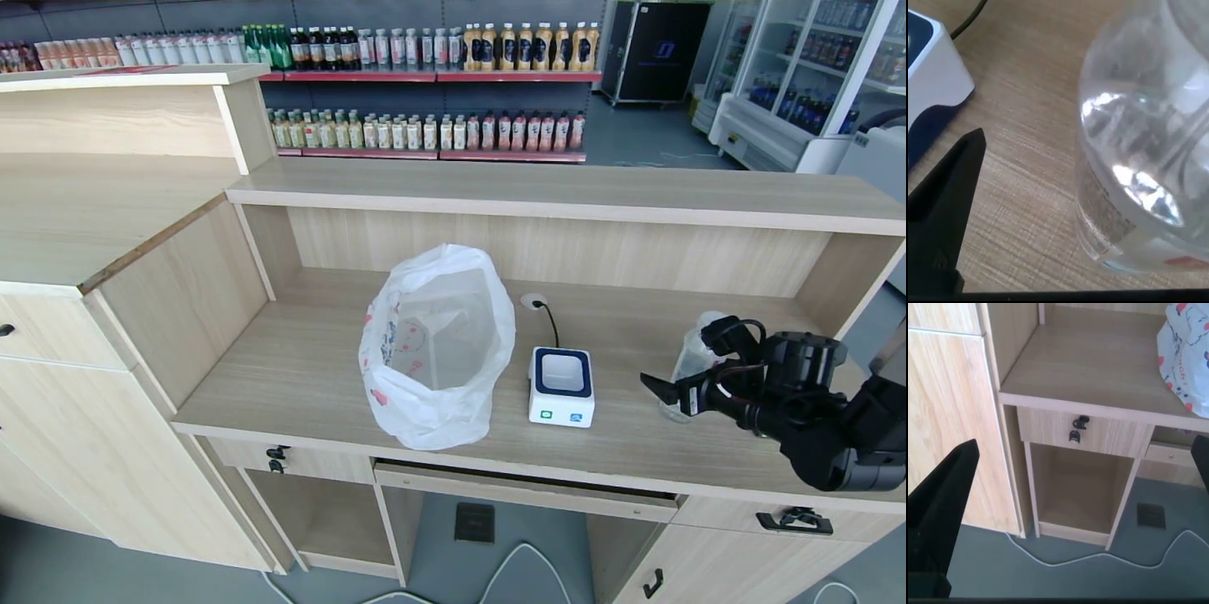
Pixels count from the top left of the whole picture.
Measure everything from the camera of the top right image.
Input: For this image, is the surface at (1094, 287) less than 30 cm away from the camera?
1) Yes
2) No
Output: 1
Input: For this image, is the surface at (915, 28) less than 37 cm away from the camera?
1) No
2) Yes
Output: 2
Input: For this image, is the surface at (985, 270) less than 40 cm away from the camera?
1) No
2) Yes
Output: 2
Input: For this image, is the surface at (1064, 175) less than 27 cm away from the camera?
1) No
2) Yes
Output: 2
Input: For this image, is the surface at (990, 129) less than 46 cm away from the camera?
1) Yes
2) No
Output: 1
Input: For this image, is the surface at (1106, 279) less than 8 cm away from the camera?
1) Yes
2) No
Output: 2
